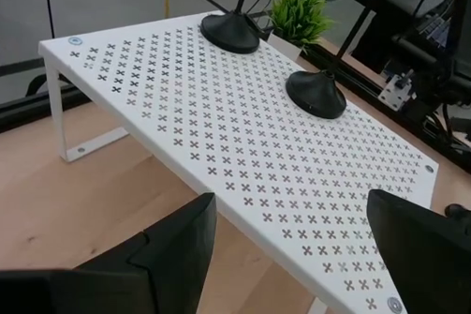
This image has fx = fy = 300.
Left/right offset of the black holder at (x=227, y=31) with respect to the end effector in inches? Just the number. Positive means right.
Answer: -1.9
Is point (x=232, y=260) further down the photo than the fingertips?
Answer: yes
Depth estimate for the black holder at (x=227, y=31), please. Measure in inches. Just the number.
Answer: 12.7
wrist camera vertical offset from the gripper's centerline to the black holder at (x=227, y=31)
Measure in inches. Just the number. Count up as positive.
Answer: +2.5
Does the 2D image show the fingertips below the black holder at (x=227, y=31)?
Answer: yes
